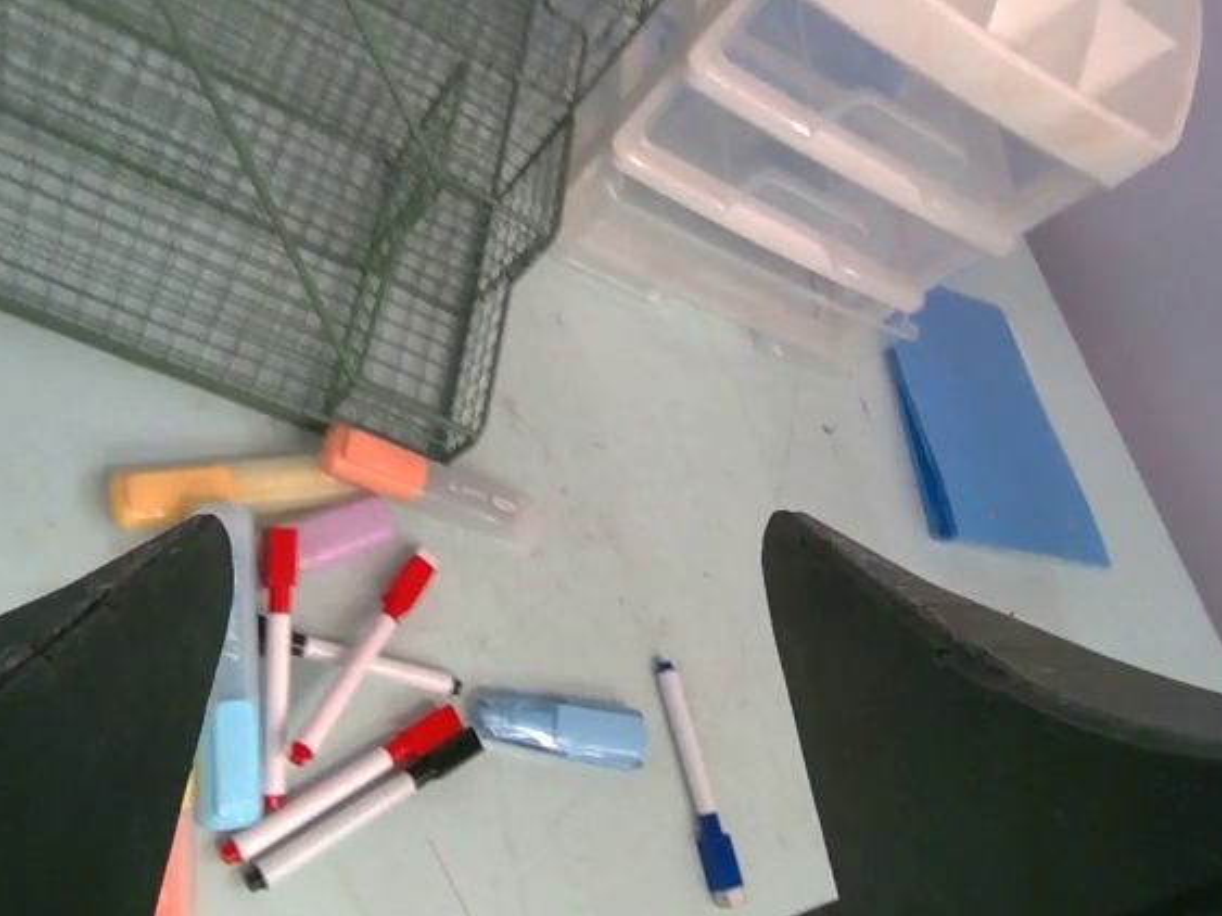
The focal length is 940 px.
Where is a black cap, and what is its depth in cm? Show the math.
Position in the image: (459, 749)
Edges: (413, 778), (479, 736)
Span in pixels = √((479 - 413)² + (778 - 736)²) = 78 px
Real span ≈ 3.2 cm
Distance = focal length · real span / span in pixels = 940 · 3.2 / 78 = 38.6 cm
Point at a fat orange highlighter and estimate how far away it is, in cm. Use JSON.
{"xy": [370, 463], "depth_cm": 39.6}
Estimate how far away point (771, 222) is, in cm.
53.0
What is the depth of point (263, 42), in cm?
50.5
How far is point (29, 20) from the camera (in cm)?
44.2
